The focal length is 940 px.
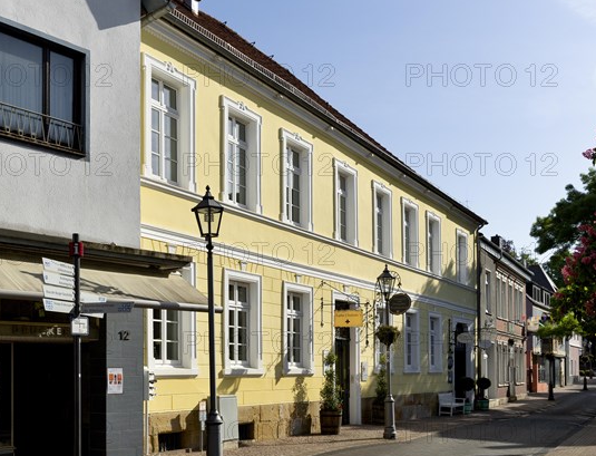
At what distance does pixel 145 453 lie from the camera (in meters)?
14.2

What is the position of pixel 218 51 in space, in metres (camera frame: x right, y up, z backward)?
(-1.49, 3.31, -17.58)

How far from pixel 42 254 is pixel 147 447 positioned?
4064mm

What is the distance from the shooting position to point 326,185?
2280 cm

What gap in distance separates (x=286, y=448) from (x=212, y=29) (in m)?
10.1

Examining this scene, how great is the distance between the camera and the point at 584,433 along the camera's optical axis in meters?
22.9

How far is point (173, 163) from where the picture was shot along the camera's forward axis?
16.7 metres

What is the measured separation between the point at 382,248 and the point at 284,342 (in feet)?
25.6

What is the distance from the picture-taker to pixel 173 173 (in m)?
16.7

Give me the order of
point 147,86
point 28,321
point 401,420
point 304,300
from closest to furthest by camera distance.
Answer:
point 28,321
point 147,86
point 304,300
point 401,420

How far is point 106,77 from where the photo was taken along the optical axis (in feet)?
45.8

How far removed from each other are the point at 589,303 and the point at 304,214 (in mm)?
8682

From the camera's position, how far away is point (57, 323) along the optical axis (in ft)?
42.2

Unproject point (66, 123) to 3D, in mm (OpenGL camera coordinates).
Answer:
(-3265, 1476, -13174)

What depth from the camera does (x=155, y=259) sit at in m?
13.6

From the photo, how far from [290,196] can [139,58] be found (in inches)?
277

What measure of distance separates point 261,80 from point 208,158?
280cm

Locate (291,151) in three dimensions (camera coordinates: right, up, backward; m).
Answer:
(-0.15, 1.76, -21.39)

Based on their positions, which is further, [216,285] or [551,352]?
[551,352]

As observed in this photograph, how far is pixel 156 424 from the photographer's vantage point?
50.1 feet

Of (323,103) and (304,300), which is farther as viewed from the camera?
(323,103)

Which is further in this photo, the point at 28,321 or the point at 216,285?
the point at 216,285

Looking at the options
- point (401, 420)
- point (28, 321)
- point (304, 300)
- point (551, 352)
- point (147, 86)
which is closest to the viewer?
point (28, 321)
